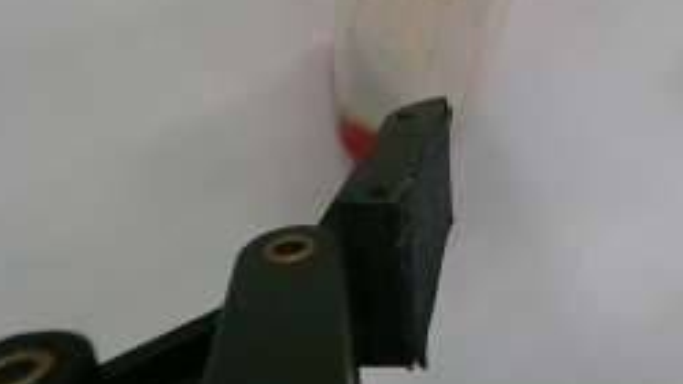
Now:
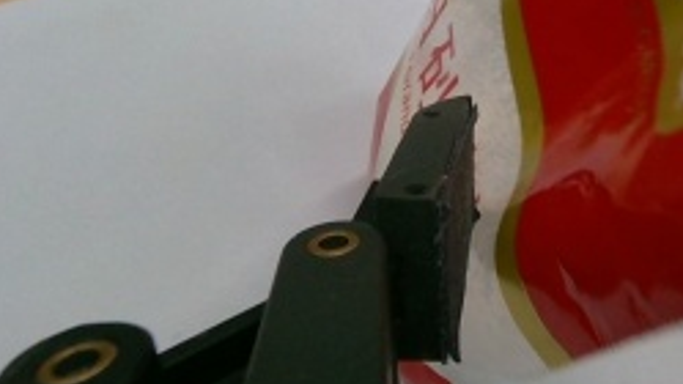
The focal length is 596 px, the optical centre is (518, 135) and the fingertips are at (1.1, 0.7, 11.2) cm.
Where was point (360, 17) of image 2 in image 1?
out of view
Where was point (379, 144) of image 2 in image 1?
[339, 12]
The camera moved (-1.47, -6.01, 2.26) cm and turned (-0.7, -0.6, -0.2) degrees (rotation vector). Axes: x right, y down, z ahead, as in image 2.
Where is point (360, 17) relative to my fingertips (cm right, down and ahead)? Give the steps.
In image 1: out of view, so can't triangulate
Depth ≈ 26.2 cm
Right of the camera = (x - centre x) · depth / focal length = (360 - 518) · 26.2 / 596 = -6.9 cm
Down from the camera = (y - centre y) · depth / focal length = (17 - 135) · 26.2 / 596 = -5.2 cm
Offset = (right, down, depth) - fingertips = (-6.9, -5.2, 26.2) - (1.1, 0.7, 11.2) = (-8.0, -5.9, 15.0) cm
Is that point where the fingertips would close? no
